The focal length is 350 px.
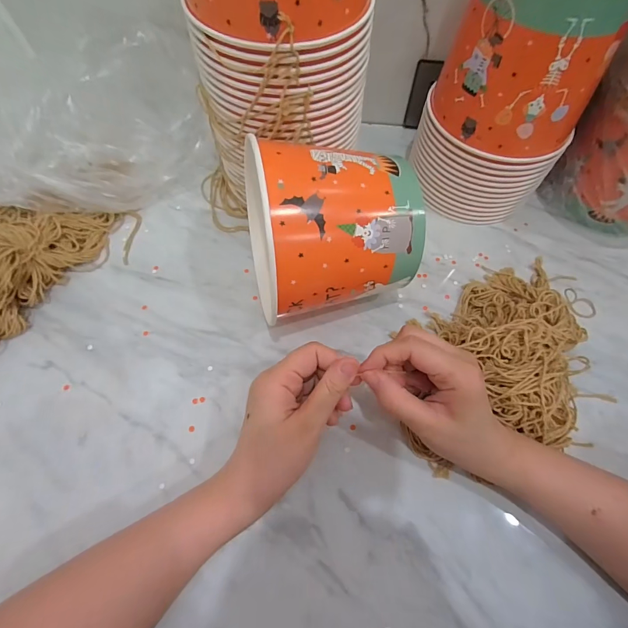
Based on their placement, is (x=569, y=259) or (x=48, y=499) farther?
(x=569, y=259)

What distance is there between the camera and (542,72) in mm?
284

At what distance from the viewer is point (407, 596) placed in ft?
0.917

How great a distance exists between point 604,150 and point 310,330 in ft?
1.228

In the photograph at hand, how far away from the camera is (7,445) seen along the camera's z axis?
1.100ft

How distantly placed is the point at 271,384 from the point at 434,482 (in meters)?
0.177

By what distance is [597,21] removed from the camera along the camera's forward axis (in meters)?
0.265

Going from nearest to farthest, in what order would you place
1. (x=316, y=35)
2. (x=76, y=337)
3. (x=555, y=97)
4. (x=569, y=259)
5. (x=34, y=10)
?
(x=316, y=35)
(x=555, y=97)
(x=76, y=337)
(x=569, y=259)
(x=34, y=10)

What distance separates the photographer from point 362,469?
1.045ft

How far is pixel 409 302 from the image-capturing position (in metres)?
0.390

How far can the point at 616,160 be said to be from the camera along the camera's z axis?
350 millimetres

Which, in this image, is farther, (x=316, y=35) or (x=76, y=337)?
(x=76, y=337)

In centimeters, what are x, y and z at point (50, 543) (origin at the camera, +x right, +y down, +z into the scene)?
(-21.0, 18.3, 30.3)

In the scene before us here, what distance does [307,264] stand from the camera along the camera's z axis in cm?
27.1

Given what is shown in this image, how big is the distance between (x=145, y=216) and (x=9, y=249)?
5.30 inches

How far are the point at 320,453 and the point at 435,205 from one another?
0.323 meters

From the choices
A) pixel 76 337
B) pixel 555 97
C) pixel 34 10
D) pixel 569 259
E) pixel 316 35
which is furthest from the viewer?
pixel 34 10

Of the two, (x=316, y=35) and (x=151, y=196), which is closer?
(x=316, y=35)

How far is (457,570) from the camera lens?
285mm

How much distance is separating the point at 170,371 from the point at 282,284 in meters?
0.165

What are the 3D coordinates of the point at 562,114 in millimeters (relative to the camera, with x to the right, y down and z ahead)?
(235, -188, 313)

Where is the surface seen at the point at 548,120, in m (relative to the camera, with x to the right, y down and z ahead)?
(0.223, -0.183, 0.316)

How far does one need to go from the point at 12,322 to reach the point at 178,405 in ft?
0.609
